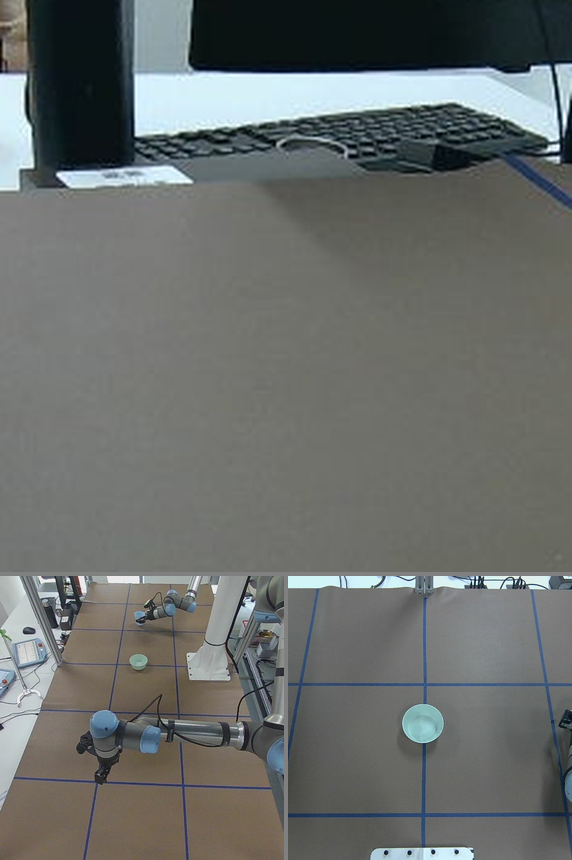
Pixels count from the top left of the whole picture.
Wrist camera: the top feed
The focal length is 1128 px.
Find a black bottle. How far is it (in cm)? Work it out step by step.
Pixel: (79, 15)
Endpoints: (28, 32), (134, 30)
Size in pixels = sqrt((134 - 28)^2 + (32 - 30)^2) = 106 px
Actual size: about 6.8 cm
Depth = focal length * actual size / size in pixels = 1128 * 6.8 / 106 = 72.4 cm
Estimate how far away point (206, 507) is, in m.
0.351
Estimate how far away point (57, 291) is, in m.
0.481
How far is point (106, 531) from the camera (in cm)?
33.6
